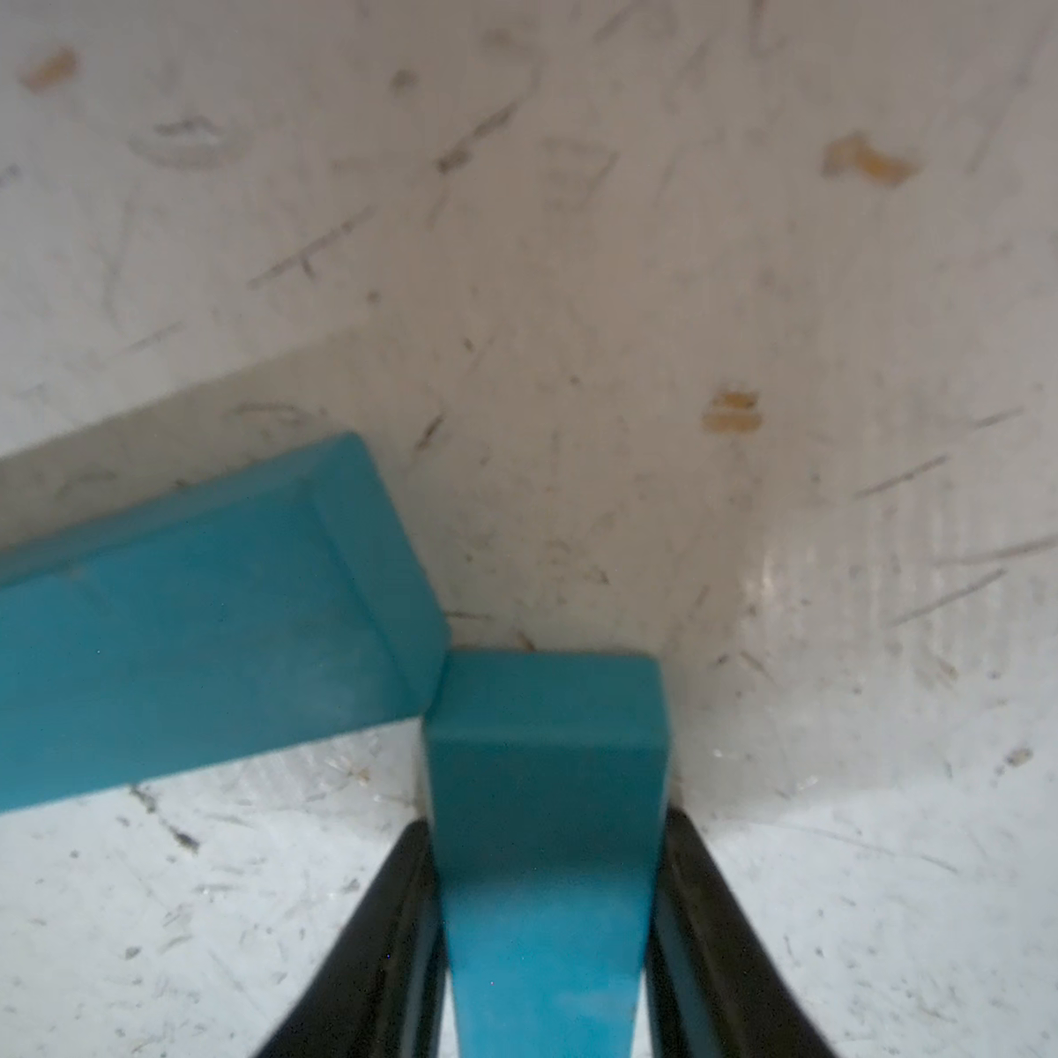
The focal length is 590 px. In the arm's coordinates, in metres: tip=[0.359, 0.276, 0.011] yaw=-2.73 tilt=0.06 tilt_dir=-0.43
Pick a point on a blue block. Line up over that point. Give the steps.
Blue block: at (520, 953)
Where the gripper would land: (528, 862)
Gap right in the picture: about -0.001 m
Gap up in the picture: about -0.003 m
Picture right, in the arm's axes = (cos(yaw), sin(yaw)) = (cos(-2.73), sin(-2.73)) = (-0.916, -0.400)
Picture up, in the arm's axes = (-sin(yaw), cos(yaw)) = (0.400, -0.916)
Move = gap right * picture right + gap up * picture up = -0.001 * (-0.916, -0.400) + (-0.003) * (0.400, -0.916) = (0.000, 0.003) m
New position = tip + move = (0.359, 0.276) + (0.000, 0.003) = (0.359, 0.279) m
Length of the move = sqrt(0.000^2 + 0.003^2) = 0.003 m
Lined up to begin with (within 0.02 m)? 0.003 < 0.02, so yes
